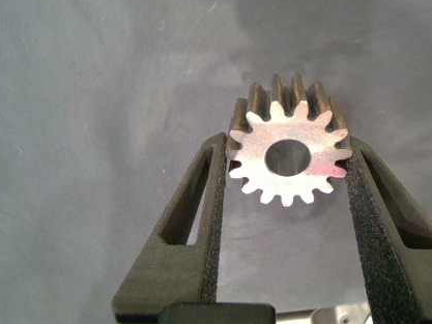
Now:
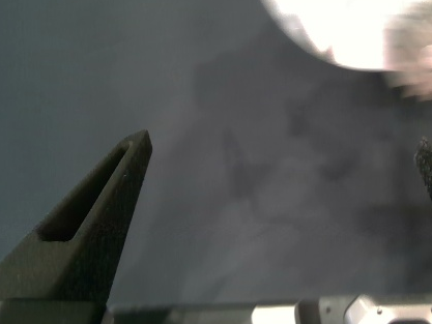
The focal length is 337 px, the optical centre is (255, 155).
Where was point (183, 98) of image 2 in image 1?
[222, 15]
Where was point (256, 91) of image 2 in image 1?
[320, 5]
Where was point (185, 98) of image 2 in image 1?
[225, 15]
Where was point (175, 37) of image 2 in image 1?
out of view
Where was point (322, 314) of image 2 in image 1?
out of view
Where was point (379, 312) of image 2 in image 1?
hidden
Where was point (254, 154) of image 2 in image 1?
hidden
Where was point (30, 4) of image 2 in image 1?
out of view
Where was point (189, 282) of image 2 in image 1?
hidden
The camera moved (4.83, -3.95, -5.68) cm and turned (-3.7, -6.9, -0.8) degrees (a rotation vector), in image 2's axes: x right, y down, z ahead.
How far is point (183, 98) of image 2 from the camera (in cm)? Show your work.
In image 1: (222, 15)
Lens distortion: small
Without the rotation = (222, 15) rotated by (3.7, 6.9, 0.8) degrees = (264, -11)
Shift in y = -11 - 98 = -109 px
Pixels from centre = -11 - 155 = -166 px
Depth = (focal length * move down - pixels from centre * move ahead) / shift = (337 * (-3.95) - (-166) * (-5.68)) / (-109) = (-1331.15 - 942.88) / (-109) = -2274.03 / (-109) = 20.9 cm
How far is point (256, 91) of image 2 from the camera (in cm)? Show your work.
In image 1: (320, 5)
Lens distortion: small
Without the rotation = (320, 5) rotated by (3.7, 6.9, 0.8) degrees = (369, -26)
Shift in y = -26 - 91 = -117 px
Pixels from centre = -26 - 155 = -181 px
Depth = (focal length * move down - pixels from centre * move ahead) / shift = (337 * (-3.95) - (-181) * (-5.68)) / (-117) = (-1331.15 - 1028.08) / (-117) = -2359.23 / (-117) = 20.2 cm
